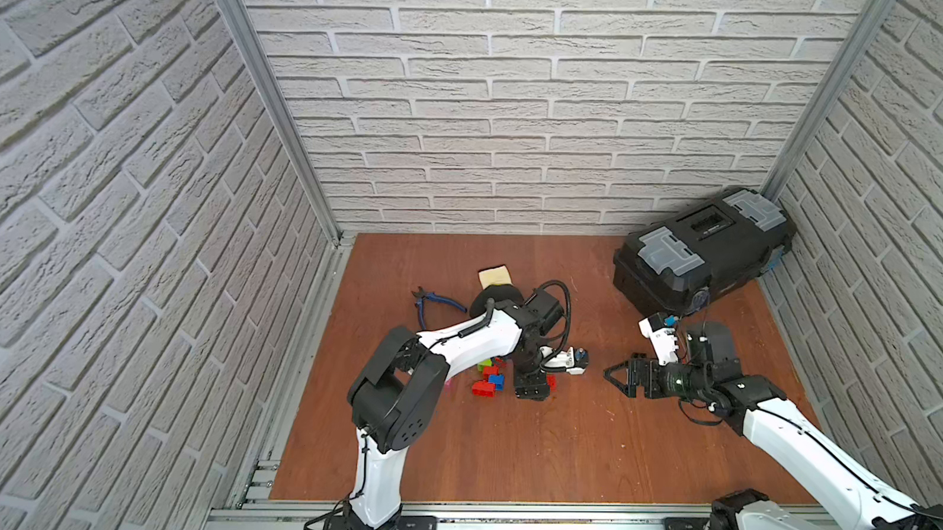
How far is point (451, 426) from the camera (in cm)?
88.9
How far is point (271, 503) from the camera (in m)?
0.797
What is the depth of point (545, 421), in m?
0.896
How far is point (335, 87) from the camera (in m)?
0.938
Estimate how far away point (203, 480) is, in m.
0.760
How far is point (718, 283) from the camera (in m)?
0.951
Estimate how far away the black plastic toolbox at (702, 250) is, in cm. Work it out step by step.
Physical size ≈ 21.2 cm
Edge pixels: (682, 211), (722, 290)
Apparent size = √((722 − 682)² + (290 − 211)²) = 89 px
Focal length ≈ 430 px
Depth = focal length × physical size ÷ apparent size = 430 × 21.2 ÷ 89 = 102.4 cm
